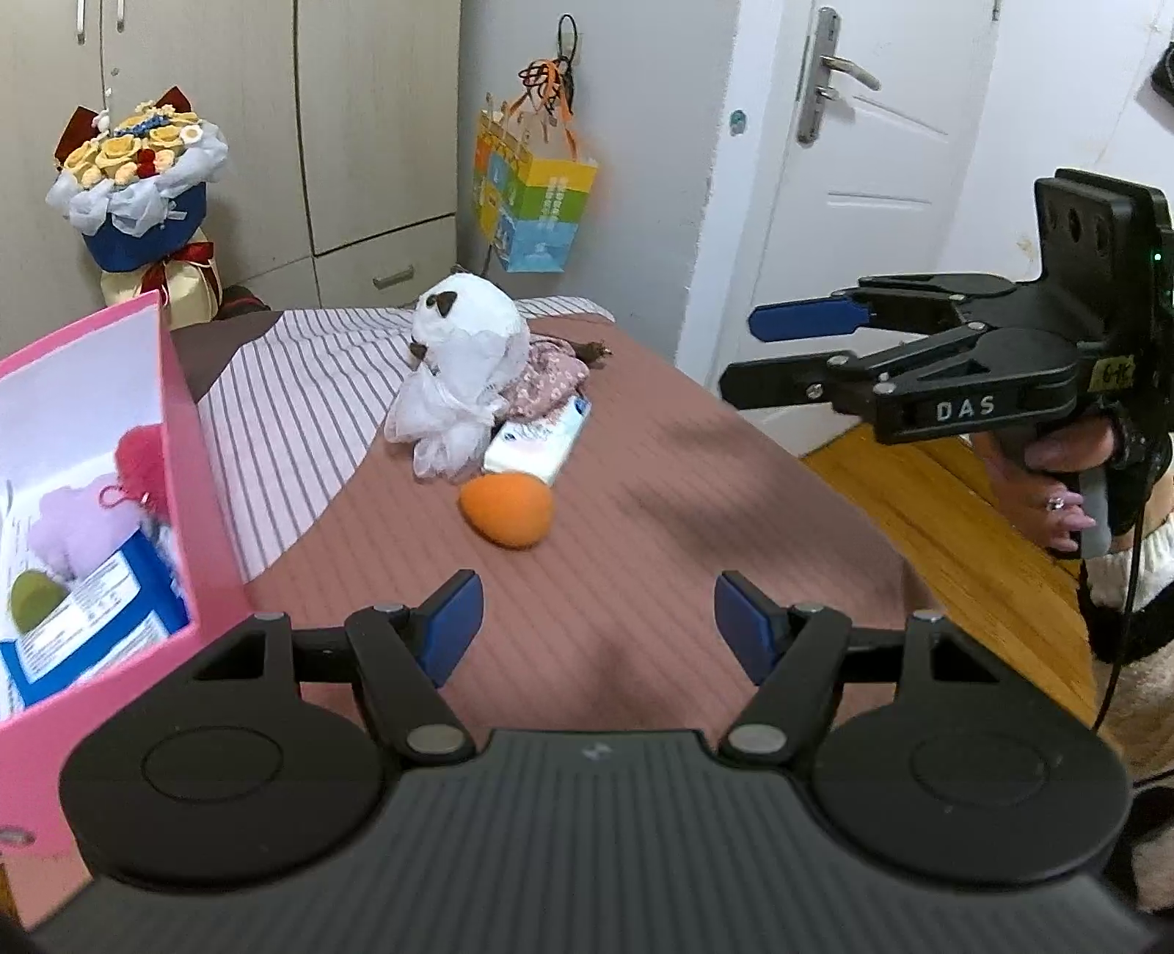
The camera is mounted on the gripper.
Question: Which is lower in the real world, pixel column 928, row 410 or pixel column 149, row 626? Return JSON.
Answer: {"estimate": "pixel column 149, row 626"}

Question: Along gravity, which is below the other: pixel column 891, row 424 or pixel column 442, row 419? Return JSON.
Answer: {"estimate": "pixel column 442, row 419"}

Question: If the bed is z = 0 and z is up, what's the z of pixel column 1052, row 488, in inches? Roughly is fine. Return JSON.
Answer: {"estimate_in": 5}

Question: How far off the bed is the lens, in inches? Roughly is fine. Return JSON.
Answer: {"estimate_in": 9}

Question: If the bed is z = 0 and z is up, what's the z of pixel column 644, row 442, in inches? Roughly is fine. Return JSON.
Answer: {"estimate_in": 0}

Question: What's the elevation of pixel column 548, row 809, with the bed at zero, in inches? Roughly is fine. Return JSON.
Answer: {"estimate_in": 7}

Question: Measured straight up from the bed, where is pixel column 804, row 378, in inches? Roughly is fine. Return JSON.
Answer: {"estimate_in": 6}

